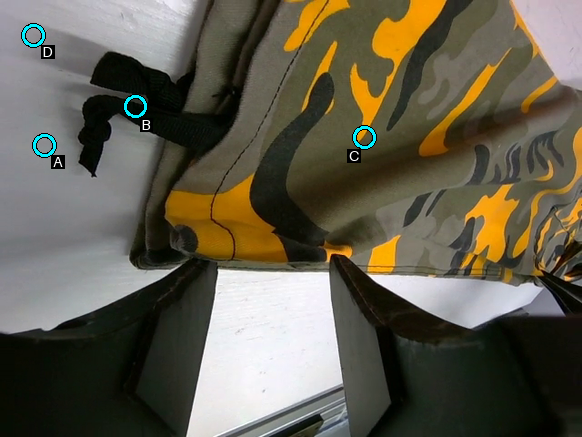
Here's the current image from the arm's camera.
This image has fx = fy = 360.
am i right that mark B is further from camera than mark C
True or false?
false
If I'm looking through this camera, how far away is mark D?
~3.8 inches
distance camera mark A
~4.4 inches
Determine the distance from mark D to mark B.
~1.2 inches
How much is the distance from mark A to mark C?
~5.5 inches
